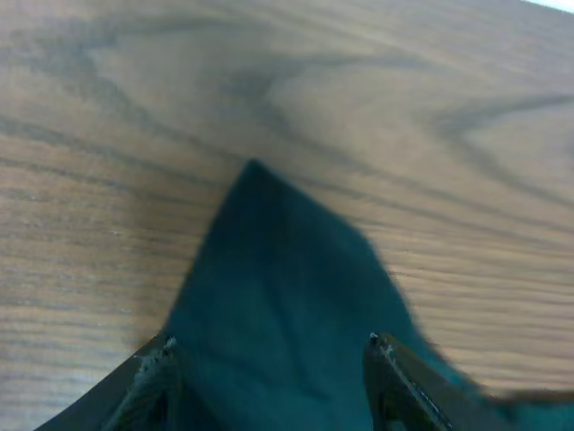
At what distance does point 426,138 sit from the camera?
0.210 m

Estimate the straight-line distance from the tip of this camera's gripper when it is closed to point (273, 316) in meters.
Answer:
0.076

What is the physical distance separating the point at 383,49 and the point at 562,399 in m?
0.204

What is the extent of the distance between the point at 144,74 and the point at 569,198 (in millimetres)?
240

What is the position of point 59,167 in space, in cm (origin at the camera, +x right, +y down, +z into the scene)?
(-9.6, -2.0, 16.0)

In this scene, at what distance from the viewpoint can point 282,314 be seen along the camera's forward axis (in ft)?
0.563

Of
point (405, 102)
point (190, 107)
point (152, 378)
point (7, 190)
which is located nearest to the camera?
point (152, 378)

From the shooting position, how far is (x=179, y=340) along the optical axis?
15.9cm

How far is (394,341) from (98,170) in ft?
0.455

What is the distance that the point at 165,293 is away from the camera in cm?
16.1

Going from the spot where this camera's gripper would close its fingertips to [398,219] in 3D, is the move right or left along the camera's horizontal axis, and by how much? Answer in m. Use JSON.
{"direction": "right", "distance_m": 0.060}

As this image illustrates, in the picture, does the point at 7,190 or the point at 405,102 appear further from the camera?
the point at 405,102

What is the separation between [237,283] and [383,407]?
0.318 ft

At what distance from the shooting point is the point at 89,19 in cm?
17.6

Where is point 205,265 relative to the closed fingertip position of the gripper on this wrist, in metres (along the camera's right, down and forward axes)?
(-0.031, -0.012, 0.072)

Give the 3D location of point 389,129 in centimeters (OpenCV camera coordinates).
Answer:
(5.3, -4.5, 20.5)

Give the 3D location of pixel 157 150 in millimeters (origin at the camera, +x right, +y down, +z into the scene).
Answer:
(-58, -29, 172)

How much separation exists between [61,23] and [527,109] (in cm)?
25.3

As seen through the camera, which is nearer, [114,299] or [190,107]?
[114,299]

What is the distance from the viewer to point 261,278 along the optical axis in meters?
0.172

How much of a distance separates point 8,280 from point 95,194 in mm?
46

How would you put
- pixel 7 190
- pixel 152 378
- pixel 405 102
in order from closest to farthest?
pixel 152 378
pixel 7 190
pixel 405 102

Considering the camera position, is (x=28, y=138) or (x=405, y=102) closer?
(x=28, y=138)

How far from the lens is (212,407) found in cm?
15.7

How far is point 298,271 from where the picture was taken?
0.177 meters

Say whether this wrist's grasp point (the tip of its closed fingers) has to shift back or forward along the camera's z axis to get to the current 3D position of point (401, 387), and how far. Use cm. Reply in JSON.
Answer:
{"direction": "back", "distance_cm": 2.4}

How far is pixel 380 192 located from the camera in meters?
0.196
